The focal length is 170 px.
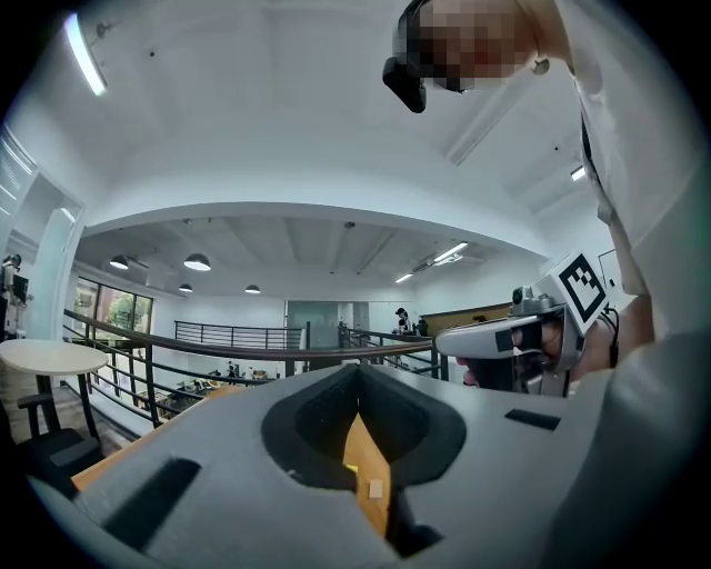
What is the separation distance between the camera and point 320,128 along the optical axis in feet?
4.943

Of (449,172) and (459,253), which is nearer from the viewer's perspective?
(449,172)

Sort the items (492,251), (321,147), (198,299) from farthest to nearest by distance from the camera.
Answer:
1. (198,299)
2. (492,251)
3. (321,147)

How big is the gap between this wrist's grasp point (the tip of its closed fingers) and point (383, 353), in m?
1.220

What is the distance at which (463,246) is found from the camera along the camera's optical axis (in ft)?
11.735

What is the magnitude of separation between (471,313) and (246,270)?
8261mm

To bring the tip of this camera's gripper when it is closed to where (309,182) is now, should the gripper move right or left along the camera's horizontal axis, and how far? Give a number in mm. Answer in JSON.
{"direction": "left", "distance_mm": 392}

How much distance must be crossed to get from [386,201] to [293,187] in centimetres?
83.8

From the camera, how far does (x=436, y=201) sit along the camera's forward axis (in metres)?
1.636

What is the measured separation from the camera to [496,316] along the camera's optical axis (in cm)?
382.8

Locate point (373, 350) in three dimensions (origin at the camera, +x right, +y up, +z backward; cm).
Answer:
(15.5, -52.0, -119.4)

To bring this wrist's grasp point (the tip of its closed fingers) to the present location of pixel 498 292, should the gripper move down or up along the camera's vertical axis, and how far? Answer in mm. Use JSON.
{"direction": "down", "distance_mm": 274}

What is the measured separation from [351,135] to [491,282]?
16.663 feet

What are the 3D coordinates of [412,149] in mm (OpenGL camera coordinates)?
(769, 1703, -1765)

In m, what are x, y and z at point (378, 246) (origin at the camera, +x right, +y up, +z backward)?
(0.736, 1.030, -4.804)

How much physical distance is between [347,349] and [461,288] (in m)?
5.448

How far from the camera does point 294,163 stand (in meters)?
1.343

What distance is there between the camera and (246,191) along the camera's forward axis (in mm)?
1183

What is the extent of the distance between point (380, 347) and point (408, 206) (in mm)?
1322

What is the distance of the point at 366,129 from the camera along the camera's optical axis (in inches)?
65.04

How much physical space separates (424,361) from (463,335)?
1721 millimetres

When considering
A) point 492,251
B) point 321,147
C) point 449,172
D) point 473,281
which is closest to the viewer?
point 321,147

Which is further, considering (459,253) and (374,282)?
(374,282)

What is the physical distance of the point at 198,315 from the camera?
5261 mm

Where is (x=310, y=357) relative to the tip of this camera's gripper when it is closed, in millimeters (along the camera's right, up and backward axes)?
(-303, -474, -972)

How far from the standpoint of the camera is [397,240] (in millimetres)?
4553

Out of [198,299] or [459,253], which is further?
[198,299]
